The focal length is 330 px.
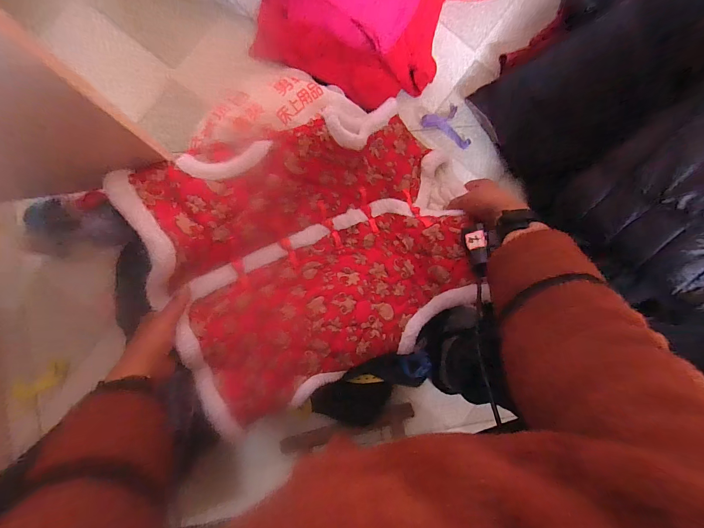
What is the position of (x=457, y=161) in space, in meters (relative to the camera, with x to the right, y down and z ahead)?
(0.207, -0.203, 0.659)

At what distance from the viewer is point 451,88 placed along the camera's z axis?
0.67 meters

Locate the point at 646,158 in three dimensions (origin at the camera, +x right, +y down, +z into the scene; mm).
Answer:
(398, -143, 452)

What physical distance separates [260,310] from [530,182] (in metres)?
0.54

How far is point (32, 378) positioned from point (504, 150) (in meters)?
0.96

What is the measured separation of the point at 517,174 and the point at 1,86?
0.92 metres

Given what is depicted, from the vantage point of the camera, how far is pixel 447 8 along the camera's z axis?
66.9 cm

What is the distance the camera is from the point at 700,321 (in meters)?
0.44

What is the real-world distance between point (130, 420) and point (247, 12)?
67.3cm

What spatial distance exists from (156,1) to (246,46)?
0.17 m

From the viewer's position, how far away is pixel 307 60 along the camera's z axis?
0.61 m

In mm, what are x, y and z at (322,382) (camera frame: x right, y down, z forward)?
(-47, 190, 534)

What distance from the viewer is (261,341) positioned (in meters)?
0.52

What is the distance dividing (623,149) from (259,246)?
54.0 cm

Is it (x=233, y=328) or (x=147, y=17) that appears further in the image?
(x=147, y=17)

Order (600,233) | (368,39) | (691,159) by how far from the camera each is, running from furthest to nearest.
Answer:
(368,39) → (600,233) → (691,159)

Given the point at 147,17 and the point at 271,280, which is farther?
the point at 147,17

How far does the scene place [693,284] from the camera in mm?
440

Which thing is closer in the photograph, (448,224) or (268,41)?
(448,224)

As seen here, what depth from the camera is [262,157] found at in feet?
1.60

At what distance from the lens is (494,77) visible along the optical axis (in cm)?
66.4

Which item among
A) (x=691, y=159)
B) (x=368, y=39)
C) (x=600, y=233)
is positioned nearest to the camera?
(x=691, y=159)

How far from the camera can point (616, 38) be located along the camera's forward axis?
21.62 inches
